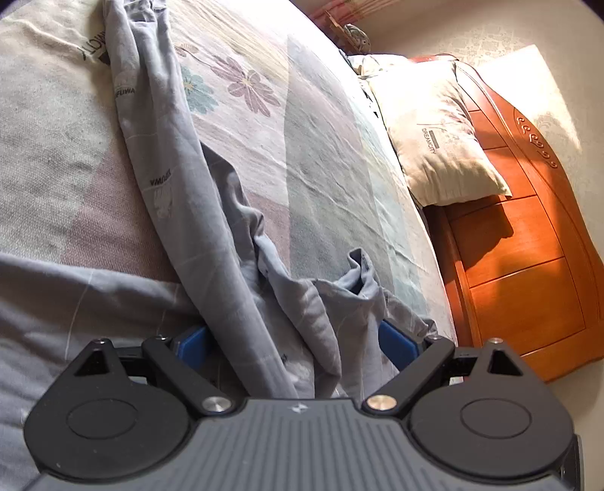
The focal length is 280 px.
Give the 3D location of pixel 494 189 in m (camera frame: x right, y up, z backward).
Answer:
(0.629, 0.218, -0.745)

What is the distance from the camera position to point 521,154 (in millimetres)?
826

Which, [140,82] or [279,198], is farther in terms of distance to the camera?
[279,198]

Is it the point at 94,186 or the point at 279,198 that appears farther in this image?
the point at 279,198

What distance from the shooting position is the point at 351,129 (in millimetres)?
579

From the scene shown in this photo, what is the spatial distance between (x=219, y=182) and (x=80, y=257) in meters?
0.111

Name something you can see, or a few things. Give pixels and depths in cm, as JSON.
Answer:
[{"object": "grey garment", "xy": [196, 196], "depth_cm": 14.6}, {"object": "bedspread", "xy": [310, 158], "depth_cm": 36.2}]

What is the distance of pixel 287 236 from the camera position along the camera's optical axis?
26.2cm

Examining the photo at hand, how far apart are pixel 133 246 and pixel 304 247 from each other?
171mm

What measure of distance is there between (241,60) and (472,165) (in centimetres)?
75.7

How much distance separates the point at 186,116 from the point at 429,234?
924 mm

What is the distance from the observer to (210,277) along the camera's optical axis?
13.5 centimetres

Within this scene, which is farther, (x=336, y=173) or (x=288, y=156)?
(x=336, y=173)

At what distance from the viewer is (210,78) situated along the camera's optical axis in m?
0.248

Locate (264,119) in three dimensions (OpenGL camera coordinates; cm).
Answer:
(-4.3, 16.3, -30.9)

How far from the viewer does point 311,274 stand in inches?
10.69

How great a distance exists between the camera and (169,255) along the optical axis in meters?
0.146

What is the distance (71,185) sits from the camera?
11.6 centimetres
